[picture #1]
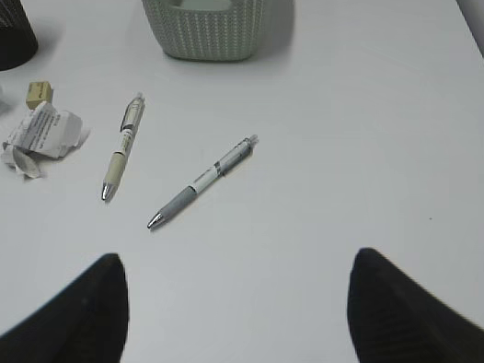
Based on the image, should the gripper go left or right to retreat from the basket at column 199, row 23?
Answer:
Right
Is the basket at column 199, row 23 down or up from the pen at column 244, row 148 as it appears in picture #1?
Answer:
Up
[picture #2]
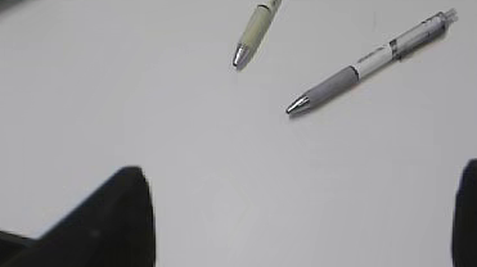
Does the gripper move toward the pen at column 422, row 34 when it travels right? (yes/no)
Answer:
Yes
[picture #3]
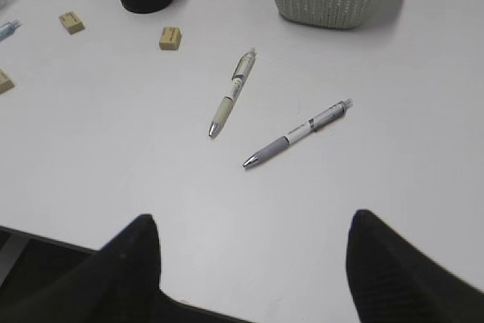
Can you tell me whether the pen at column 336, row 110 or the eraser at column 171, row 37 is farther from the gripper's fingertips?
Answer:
The eraser
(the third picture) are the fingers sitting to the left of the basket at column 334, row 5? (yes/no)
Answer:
Yes
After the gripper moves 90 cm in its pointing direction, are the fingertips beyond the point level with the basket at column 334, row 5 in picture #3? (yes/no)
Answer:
Yes
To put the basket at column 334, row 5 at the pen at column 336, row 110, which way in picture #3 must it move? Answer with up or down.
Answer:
Down
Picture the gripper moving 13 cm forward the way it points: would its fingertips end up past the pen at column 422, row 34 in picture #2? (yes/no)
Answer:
No
